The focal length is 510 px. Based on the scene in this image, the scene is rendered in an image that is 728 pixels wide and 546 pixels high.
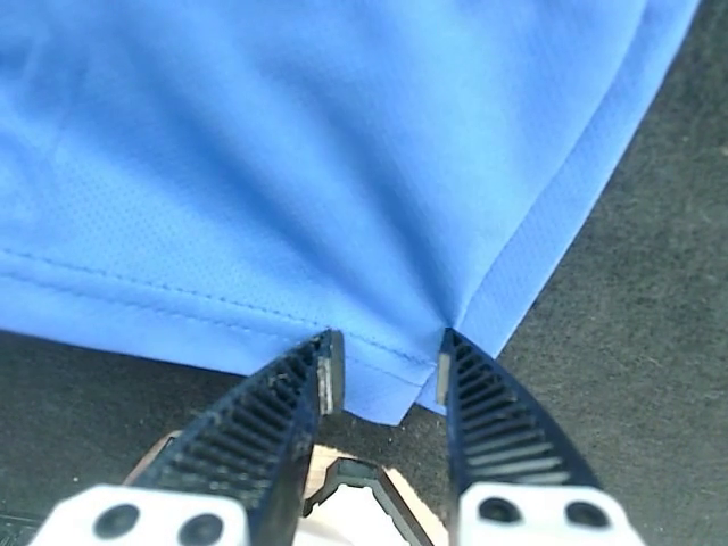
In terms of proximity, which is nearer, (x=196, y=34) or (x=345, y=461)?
(x=196, y=34)

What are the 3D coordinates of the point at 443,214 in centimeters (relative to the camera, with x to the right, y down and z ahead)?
(1.5, -1.3, 11.4)

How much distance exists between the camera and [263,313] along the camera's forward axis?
4.99 inches

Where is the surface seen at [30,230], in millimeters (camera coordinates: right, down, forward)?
(-81, -10, 120)

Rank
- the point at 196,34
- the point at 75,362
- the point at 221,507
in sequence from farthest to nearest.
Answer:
the point at 75,362
the point at 196,34
the point at 221,507

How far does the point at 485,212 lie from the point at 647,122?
36 millimetres

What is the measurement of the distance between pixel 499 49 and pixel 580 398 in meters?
0.094

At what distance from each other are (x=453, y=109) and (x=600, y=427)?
0.099 metres

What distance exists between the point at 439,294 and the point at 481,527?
0.060m

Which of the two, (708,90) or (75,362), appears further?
(75,362)

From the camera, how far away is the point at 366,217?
11.8 cm

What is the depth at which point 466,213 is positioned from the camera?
114mm

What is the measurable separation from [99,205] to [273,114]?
0.154 feet

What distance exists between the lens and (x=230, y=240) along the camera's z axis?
0.403 feet

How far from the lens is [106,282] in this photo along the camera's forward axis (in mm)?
125

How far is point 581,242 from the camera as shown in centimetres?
11.7

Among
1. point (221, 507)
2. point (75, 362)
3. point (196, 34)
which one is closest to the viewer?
point (221, 507)

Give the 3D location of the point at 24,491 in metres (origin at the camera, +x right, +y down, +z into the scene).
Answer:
(-0.129, 0.080, 0.187)

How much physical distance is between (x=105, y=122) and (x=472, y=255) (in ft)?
0.285

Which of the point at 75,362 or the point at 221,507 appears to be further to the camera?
the point at 75,362

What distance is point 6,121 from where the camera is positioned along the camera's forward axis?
0.368ft

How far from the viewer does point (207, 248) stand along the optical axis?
0.405ft

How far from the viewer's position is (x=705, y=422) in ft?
0.463
